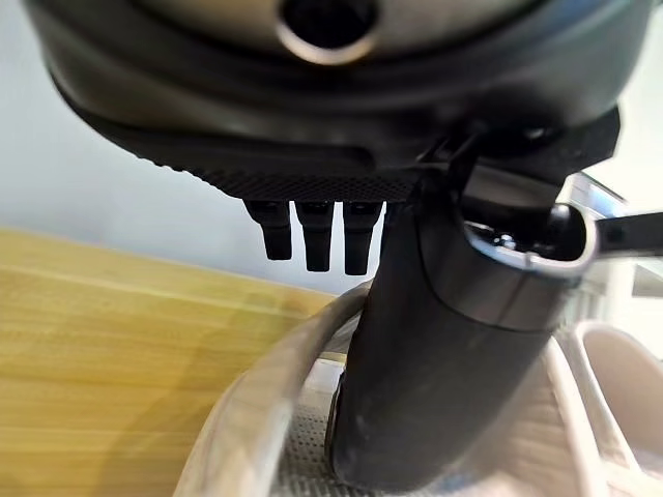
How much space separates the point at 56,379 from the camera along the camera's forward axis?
159mm

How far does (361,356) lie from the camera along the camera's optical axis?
8.8 cm

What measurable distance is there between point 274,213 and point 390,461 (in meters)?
0.107

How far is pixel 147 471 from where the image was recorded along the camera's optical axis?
0.481 feet

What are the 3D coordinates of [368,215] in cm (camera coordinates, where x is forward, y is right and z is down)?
(13.7, 0.9, -2.0)

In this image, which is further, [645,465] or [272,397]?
[645,465]

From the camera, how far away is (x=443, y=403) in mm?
75

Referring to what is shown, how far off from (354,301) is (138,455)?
13.7 centimetres

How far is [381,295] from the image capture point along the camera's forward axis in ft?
0.249

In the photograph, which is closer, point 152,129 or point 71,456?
point 152,129

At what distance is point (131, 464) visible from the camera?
0.478ft

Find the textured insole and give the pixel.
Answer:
(310, 460)

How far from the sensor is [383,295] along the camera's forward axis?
0.075 m

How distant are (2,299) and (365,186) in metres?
0.205

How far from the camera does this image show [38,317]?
6.59 inches

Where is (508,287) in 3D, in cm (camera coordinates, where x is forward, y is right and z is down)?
(5.5, 2.8, 0.5)

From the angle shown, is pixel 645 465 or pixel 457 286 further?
pixel 645 465
